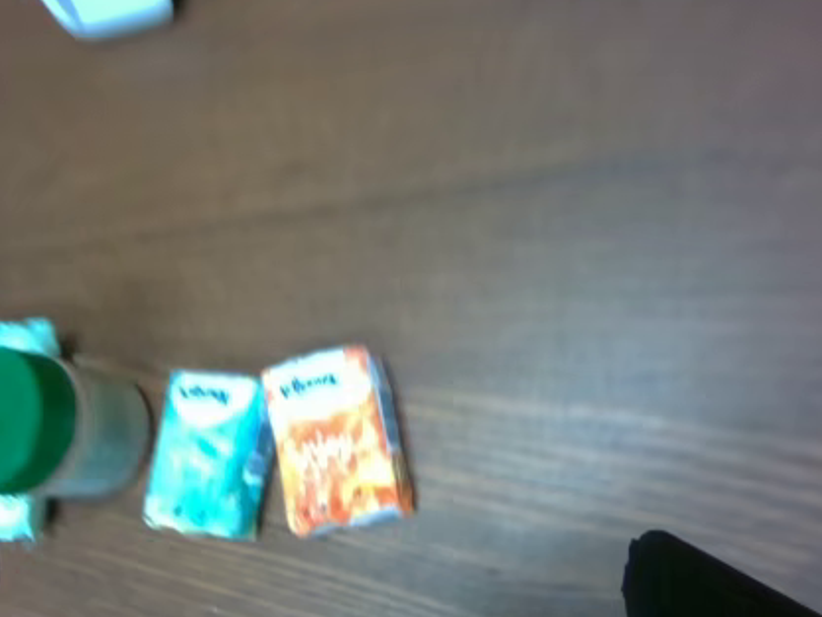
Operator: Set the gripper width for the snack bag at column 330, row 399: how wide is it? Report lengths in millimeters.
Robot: About 54 millimeters.
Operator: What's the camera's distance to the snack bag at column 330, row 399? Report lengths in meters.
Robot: About 0.284 meters.
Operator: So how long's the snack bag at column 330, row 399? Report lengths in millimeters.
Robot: About 76 millimeters.
